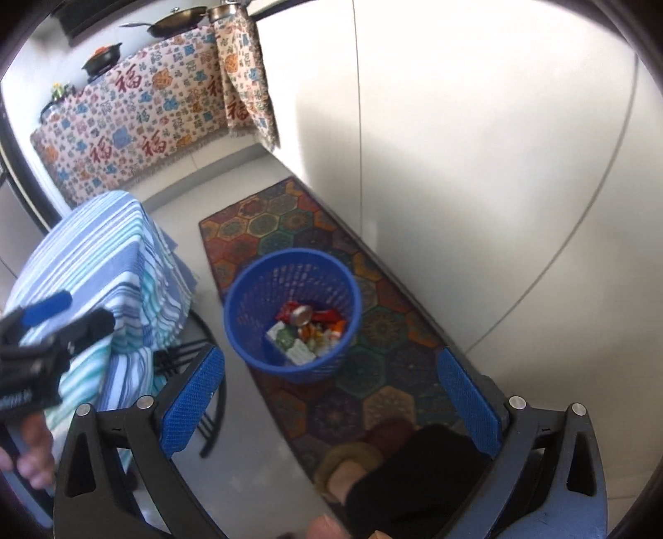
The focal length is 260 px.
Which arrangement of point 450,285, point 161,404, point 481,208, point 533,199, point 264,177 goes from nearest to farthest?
point 161,404 < point 533,199 < point 481,208 < point 450,285 < point 264,177

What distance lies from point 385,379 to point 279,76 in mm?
880

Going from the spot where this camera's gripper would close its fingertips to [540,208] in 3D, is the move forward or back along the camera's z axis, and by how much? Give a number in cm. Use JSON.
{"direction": "forward", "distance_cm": 6.9}

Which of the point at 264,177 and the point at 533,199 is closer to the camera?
the point at 533,199

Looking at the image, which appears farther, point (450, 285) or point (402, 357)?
point (402, 357)

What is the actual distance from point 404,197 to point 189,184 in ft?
3.689

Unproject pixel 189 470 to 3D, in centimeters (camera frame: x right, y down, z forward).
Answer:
(-38.6, 54.2, 47.1)

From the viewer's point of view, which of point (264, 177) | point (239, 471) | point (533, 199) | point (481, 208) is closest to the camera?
point (533, 199)

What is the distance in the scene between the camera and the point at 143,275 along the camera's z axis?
310mm

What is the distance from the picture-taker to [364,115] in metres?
0.386

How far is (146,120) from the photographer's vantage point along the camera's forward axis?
731 mm

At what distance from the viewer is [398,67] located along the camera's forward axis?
0.255 m

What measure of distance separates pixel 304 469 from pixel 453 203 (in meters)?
0.623

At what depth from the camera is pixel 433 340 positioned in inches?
24.42

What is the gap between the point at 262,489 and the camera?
1.471ft

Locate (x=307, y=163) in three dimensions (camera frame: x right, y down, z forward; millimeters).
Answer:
(-68, -351, 762)

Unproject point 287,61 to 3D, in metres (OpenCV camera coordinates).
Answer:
(-0.106, -0.546, 0.484)

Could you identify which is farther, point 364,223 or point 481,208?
point 364,223

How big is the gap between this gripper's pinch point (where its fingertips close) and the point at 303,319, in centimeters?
47.0

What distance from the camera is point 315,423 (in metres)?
0.532

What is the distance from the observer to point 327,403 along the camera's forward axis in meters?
0.557

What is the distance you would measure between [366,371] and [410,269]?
0.269 meters

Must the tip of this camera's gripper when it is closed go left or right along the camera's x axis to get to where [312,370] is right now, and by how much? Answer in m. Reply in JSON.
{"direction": "left", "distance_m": 0.028}

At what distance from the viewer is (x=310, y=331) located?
59.3cm

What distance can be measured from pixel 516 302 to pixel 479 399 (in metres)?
0.306

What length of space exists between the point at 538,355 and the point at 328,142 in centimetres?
60.7

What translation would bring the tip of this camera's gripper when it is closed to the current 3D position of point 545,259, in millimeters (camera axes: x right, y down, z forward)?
(249, -54, 87)
